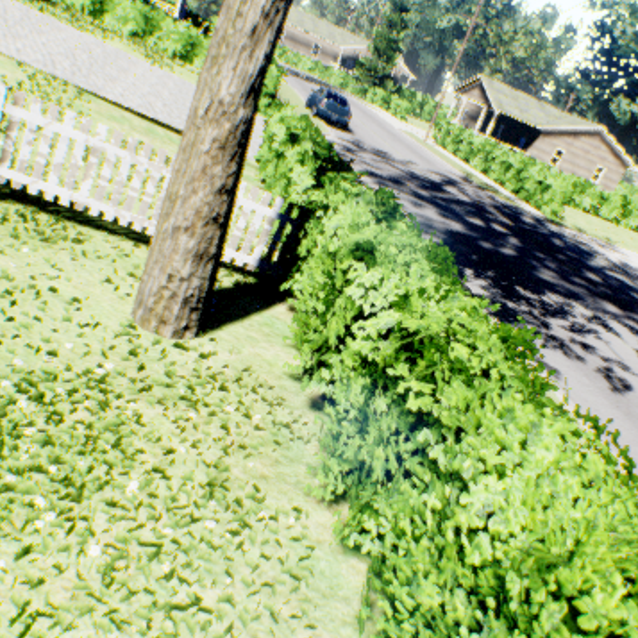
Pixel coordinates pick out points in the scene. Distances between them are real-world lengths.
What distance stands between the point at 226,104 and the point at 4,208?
3965 mm

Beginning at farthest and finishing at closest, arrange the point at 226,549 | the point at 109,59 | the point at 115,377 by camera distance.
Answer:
the point at 109,59 > the point at 115,377 > the point at 226,549

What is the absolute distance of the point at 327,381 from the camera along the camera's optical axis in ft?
19.6

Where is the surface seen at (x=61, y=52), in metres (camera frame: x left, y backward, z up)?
(7.40, -17.78, 7.81)

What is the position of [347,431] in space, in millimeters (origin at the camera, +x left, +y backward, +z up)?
(-279, -5064, -996)

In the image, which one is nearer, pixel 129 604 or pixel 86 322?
pixel 129 604

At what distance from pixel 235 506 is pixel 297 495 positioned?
608 millimetres

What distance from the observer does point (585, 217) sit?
39.6m

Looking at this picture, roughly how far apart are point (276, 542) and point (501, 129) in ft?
204

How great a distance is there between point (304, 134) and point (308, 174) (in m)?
3.44

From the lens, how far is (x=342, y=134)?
3012cm

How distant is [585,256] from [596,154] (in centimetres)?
3432

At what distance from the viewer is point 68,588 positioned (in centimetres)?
385

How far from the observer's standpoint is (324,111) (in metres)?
30.4

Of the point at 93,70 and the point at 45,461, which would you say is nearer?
the point at 45,461

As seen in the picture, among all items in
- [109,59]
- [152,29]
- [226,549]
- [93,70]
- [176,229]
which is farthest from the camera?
[152,29]

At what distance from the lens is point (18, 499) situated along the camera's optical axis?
4.30 meters

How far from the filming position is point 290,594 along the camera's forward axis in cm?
428

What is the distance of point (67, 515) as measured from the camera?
4330mm

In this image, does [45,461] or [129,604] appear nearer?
[129,604]

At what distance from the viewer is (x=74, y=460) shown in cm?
478

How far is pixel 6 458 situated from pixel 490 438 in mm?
3536

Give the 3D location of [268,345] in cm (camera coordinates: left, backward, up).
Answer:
(60, -751, -34)
